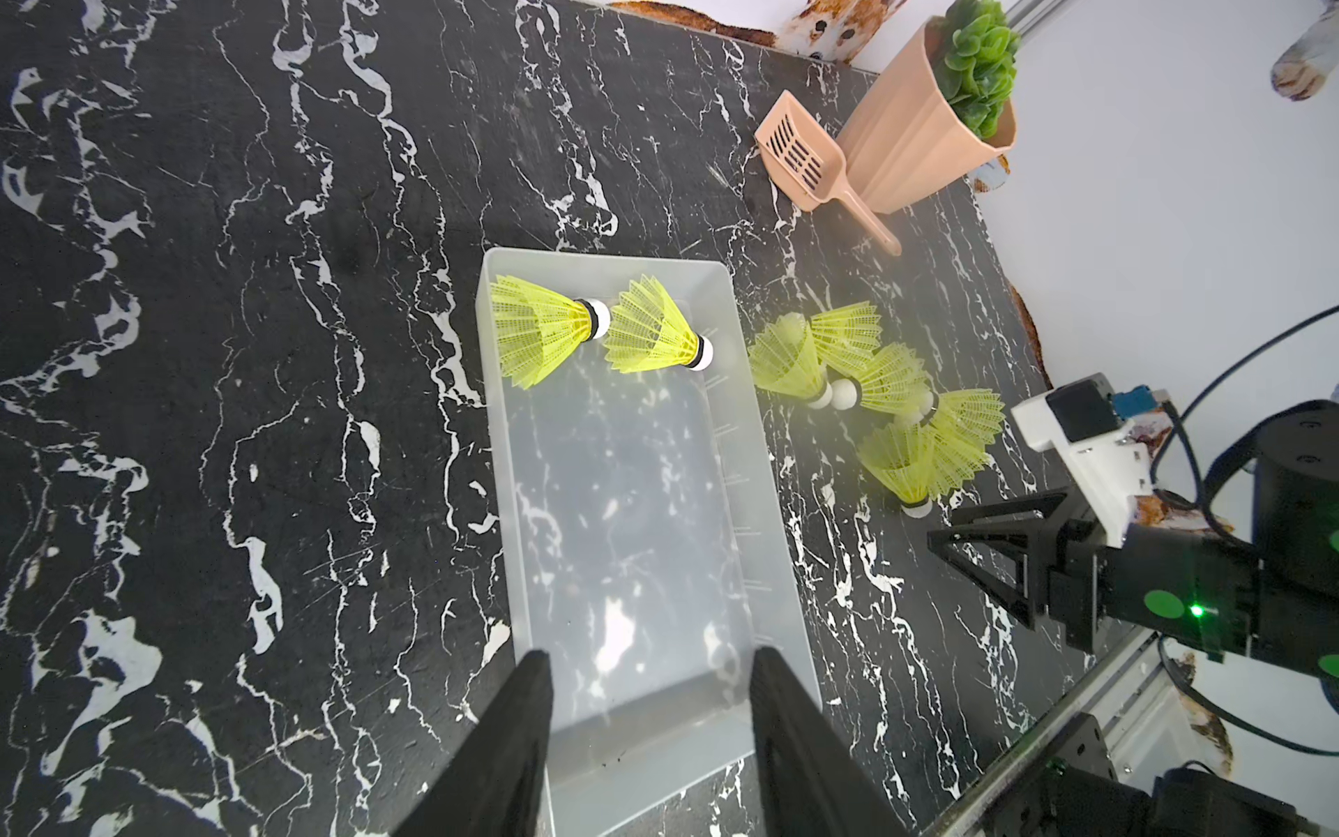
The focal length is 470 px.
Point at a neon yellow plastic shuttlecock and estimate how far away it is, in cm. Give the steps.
Position in the image: (848, 329)
Edges: (841, 307), (859, 373)
Span in pixels = sqrt((859 - 841)^2 + (373 - 307)^2) = 68 px
Actual span: about 5.7 cm
Depth = focal length * actual span / span in pixels = 470 * 5.7 / 68 = 39.4 cm
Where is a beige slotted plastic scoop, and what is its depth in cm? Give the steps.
Position in the image: (802, 155)
Edges: (764, 118), (890, 253)
Span in pixels = sqrt((890 - 764)^2 + (253 - 118)^2) = 185 px
Actual span: about 18.5 cm
Depth = focal length * actual span / span in pixels = 470 * 18.5 / 185 = 47.0 cm
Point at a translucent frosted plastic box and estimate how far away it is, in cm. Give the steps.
Position in the image: (644, 536)
Edges: (504, 550), (775, 493)
Span in pixels = sqrt((775 - 504)^2 + (550 - 493)^2) = 277 px
Actual span: about 17.6 cm
Depth = focal length * actual span / span in pixels = 470 * 17.6 / 277 = 29.9 cm
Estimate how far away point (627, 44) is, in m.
0.428
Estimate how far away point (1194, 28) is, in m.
0.498
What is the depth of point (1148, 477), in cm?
27.6
